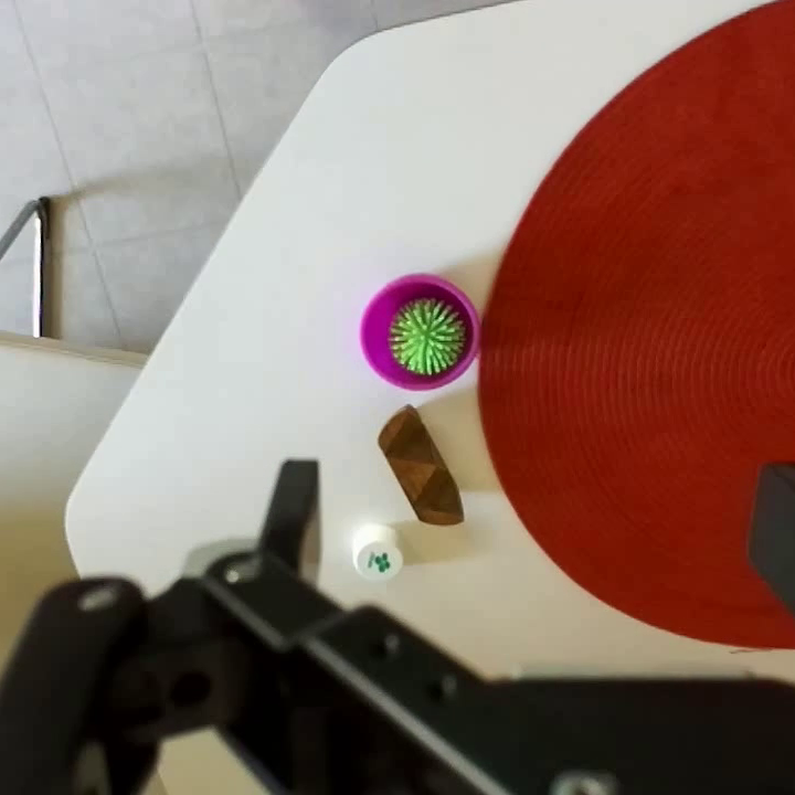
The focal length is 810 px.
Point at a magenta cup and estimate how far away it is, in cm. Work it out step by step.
Position in the image: (377, 332)
Edges: (378, 291), (461, 375)
Size in pixels = sqrt((461 - 378)^2 + (375 - 291)^2) = 118 px
Actual size ≈ 5.8 cm
Distance = focal length * actual size / size in pixels = 810 * 5.8 / 118 = 39.8 cm
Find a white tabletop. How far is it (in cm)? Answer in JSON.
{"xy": [254, 364], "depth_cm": 44.2}
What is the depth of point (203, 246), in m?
1.196
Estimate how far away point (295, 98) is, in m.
1.104
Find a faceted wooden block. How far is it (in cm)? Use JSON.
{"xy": [423, 469], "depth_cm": 43.6}
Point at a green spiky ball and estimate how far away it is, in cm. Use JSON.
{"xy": [430, 337], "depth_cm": 39.7}
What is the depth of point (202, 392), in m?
0.450
